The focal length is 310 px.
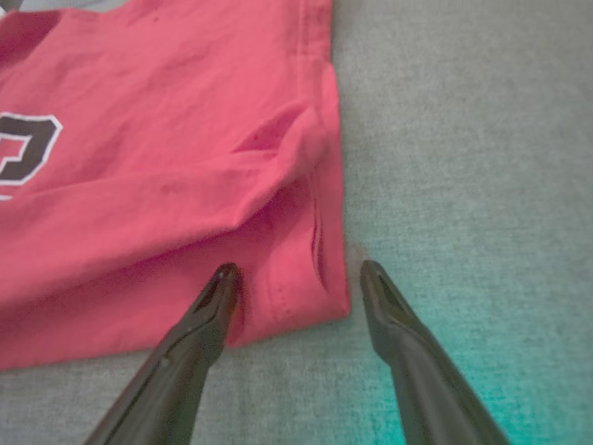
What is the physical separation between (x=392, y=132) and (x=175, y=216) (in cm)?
9.1

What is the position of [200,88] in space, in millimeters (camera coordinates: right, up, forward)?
(-43, 60, 140)

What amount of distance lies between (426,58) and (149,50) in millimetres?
143

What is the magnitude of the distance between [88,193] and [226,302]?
0.07 metres

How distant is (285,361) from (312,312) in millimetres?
19

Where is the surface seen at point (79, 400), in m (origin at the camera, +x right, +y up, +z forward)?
(-0.072, -0.059, 0.094)

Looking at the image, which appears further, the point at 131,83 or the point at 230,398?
the point at 131,83

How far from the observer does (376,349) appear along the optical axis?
0.08 meters

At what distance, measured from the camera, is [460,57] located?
14.7cm

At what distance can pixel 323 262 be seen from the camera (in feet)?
0.32

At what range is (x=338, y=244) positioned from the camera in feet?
0.34

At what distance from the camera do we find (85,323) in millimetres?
101

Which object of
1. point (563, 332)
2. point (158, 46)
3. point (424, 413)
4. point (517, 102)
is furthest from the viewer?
point (158, 46)

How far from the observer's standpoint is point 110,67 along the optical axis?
0.548 feet

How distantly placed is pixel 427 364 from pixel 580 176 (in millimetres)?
96

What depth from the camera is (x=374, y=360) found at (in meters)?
0.09

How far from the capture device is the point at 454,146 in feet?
0.40

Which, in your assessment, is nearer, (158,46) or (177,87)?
(177,87)

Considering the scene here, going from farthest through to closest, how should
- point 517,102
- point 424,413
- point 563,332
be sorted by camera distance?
point 517,102 > point 563,332 > point 424,413

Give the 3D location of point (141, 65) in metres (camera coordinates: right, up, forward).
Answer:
(-0.079, 0.079, 0.158)

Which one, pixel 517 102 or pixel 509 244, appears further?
pixel 517 102

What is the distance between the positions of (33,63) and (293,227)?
7.74 inches

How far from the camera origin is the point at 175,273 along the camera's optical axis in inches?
4.06
